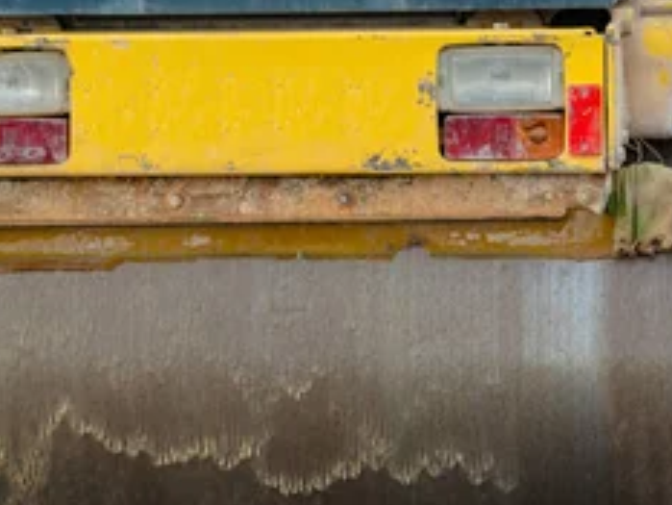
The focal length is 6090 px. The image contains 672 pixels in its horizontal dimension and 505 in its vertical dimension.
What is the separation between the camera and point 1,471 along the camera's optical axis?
9.64m

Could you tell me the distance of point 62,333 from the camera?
31.4 feet

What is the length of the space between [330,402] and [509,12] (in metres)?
0.69

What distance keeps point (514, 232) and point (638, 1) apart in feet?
1.80

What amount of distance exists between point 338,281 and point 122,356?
36 cm

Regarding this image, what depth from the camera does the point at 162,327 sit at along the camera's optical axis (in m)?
9.52

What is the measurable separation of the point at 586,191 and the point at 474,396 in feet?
1.19

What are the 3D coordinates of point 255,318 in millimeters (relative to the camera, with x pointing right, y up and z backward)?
(-126, -103, -9494)

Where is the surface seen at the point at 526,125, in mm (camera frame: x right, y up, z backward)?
(292, 195, -9333)

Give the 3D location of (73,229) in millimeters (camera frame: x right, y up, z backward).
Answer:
(-416, 37, -9667)

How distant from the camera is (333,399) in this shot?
372 inches

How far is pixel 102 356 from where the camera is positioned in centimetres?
953

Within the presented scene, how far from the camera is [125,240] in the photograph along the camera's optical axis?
9.63m

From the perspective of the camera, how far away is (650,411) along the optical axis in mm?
9389

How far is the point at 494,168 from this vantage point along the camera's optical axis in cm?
934

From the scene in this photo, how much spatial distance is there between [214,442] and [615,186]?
0.74 m

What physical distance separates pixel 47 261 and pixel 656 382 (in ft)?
3.27

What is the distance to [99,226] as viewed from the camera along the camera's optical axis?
9651mm
